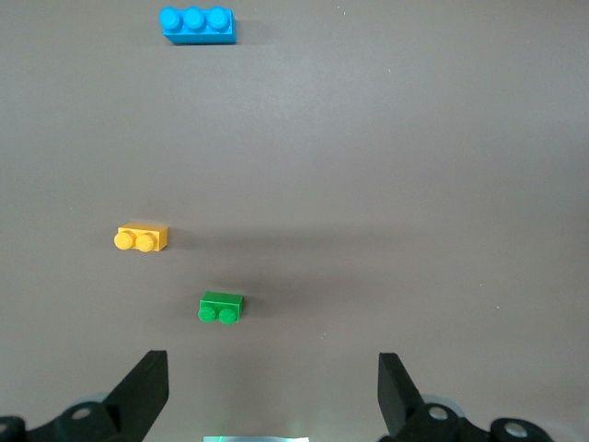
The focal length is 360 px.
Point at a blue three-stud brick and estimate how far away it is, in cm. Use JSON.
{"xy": [198, 24], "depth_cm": 46.3}
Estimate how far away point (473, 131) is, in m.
0.545
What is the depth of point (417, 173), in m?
0.558
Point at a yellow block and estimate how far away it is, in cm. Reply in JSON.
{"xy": [143, 238], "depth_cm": 52.7}
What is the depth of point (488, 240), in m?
0.581
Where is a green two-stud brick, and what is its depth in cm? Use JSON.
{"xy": [221, 308], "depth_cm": 56.3}
